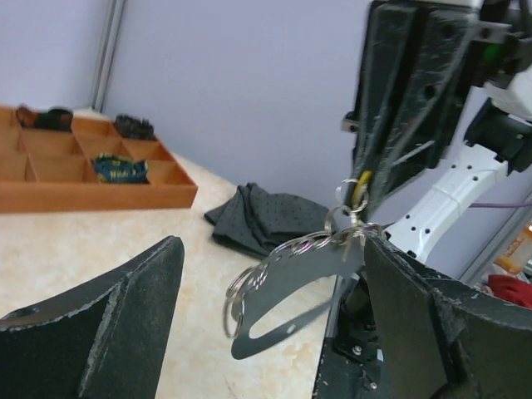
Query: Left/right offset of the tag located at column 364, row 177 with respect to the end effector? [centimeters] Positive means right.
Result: 5.2
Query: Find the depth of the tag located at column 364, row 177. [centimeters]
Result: 20.5
